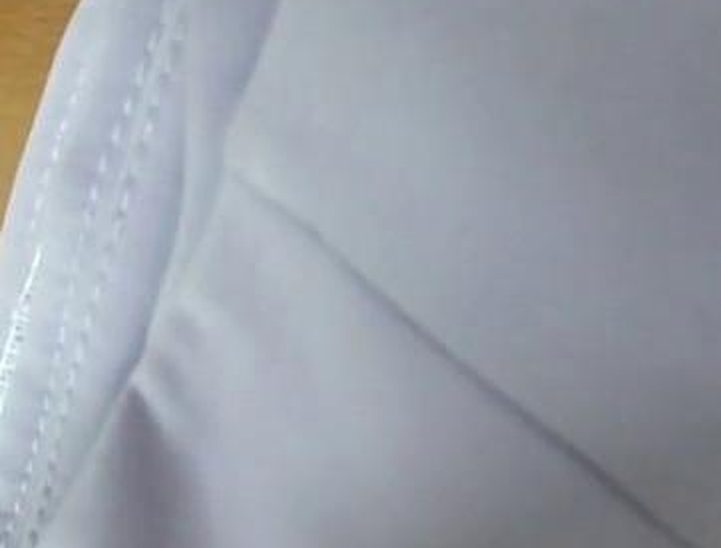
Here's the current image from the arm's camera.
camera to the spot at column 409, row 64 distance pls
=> 7.9 cm
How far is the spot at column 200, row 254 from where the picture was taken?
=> 9.0 cm
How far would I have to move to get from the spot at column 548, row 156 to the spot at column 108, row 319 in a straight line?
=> 5.4 cm
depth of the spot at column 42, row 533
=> 10.5 cm
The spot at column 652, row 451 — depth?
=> 7.2 cm
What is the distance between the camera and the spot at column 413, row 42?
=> 7.9 cm
